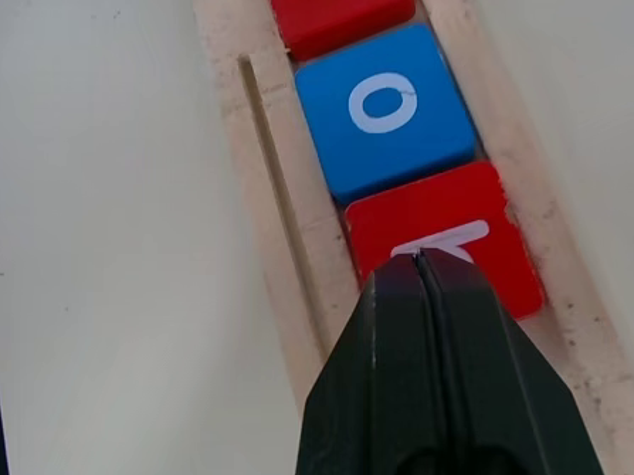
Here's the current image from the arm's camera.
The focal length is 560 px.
How wide is the blue block, so I know how far to open the claw? Give it in centimeters. Format: JSON

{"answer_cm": 3.2}

Could you estimate how far the blue block is from the camera? Give it in centimeters. Format: JSON

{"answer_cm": 12.0}

Depth reading at the long light-wood tray? Give it in centimeters. Format: JSON

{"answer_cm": 11.7}

